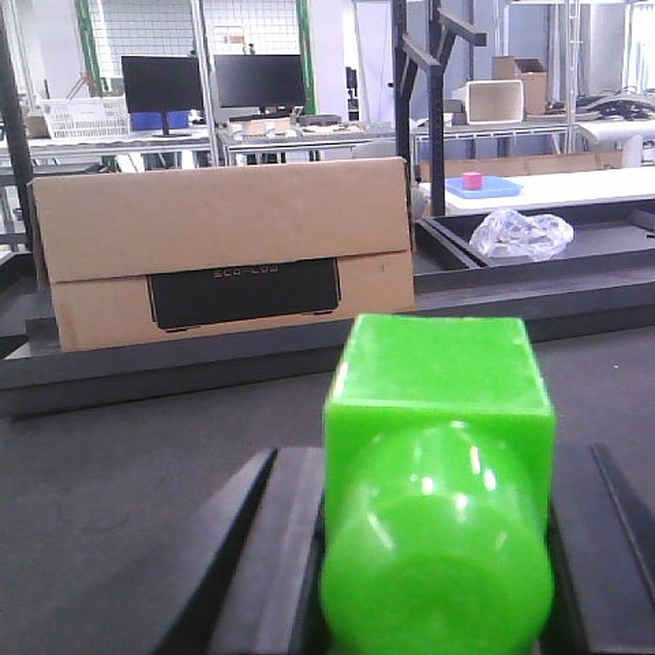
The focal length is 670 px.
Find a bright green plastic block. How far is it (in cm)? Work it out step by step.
Location: (441, 416)
Edge pixels: (326, 484), (549, 487)
Size in the image = sqrt((549 - 326)^2 + (487 - 484)^2) = 223 px
True size ≈ 3.0 cm
Depth = focal length * true size / size in the image = 670 * 3.0 / 223 = 9.0 cm
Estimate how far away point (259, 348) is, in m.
0.89
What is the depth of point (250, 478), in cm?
10.2
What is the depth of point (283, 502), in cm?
9.7
